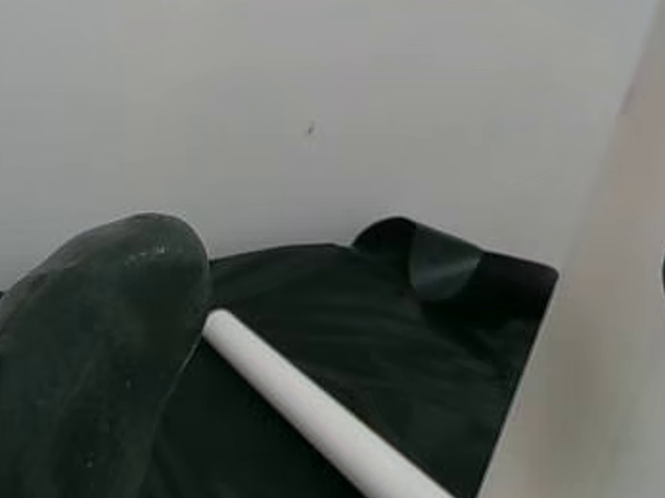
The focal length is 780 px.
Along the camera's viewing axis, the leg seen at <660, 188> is 115 mm out.
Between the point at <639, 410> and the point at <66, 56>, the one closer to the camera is the point at <639, 410>.
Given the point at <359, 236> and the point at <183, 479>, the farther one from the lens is the point at <359, 236>.
